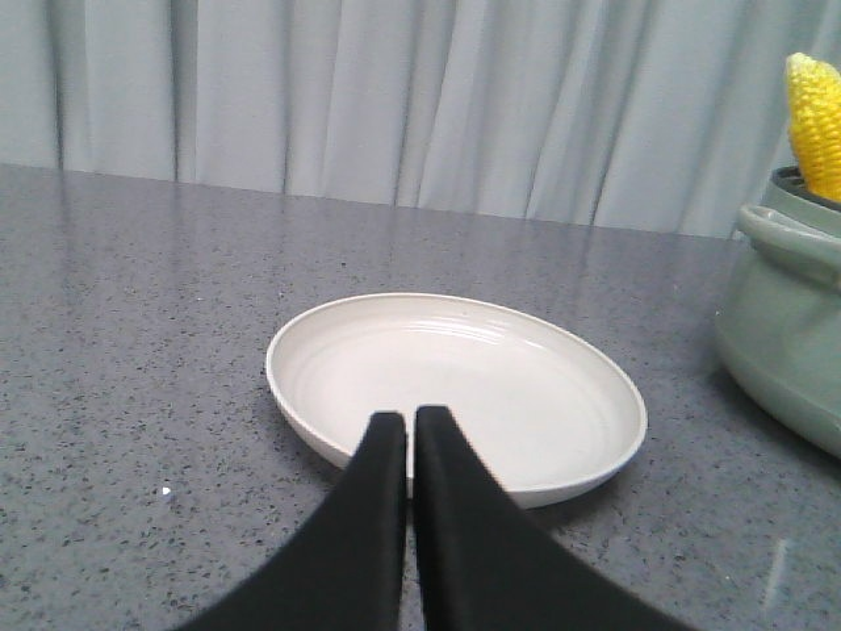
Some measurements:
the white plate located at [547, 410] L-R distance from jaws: right by 80 millimeters
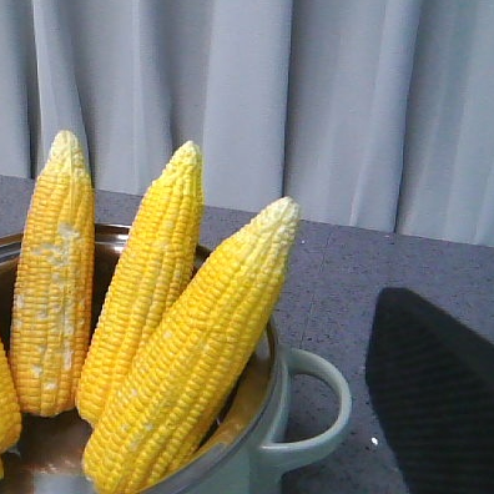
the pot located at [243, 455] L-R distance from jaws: right by 37 millimeters
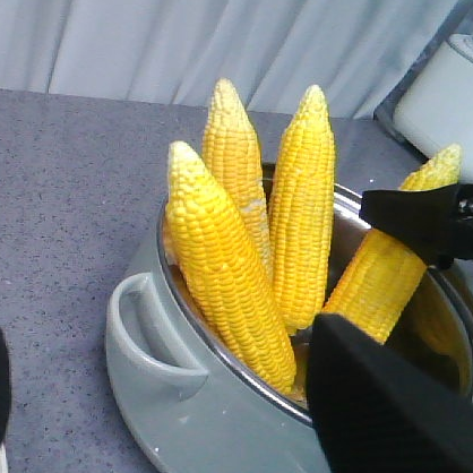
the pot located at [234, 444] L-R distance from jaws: right by 43 millimeters
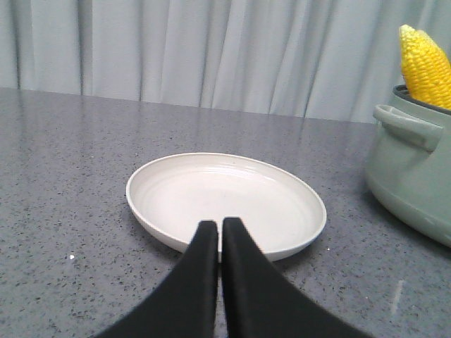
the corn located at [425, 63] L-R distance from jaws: right by 213 millimeters
